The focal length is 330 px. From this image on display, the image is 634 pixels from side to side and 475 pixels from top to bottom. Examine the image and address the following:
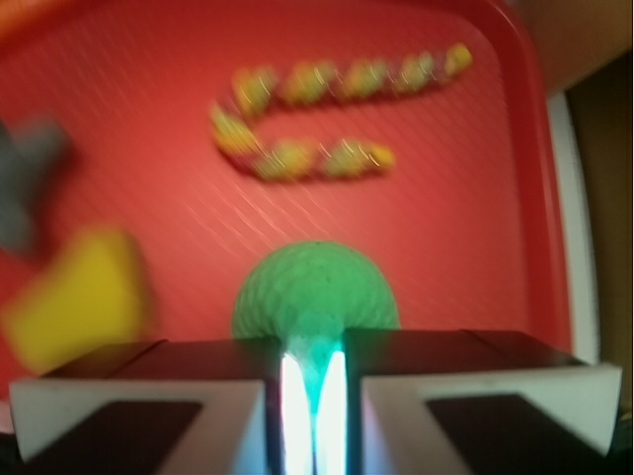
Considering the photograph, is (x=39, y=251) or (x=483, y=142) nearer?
(x=39, y=251)

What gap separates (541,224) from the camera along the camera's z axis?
0.185m

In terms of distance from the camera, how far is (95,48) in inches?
6.58

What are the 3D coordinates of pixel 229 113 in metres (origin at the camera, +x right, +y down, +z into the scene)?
(-0.036, -0.065, 0.163)

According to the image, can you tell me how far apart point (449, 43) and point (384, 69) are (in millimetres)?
63

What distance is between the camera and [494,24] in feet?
0.652

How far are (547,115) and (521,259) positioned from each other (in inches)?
3.59

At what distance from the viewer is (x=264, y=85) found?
16.6 cm

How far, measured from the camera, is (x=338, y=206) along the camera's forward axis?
17.8cm

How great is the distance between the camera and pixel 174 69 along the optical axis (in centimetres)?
17.2

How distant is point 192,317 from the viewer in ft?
0.534

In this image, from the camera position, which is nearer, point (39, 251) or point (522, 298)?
point (39, 251)

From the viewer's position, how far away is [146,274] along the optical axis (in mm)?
161

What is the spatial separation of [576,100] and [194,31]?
257mm

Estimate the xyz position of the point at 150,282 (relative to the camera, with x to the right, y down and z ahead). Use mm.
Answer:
(-75, 20, 161)

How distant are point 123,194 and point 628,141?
0.978 feet

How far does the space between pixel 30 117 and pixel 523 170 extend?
0.928ft

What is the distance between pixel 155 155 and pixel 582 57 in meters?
0.246

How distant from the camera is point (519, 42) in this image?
0.194 metres

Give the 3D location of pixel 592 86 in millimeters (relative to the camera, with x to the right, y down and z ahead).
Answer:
(198, -106, 198)
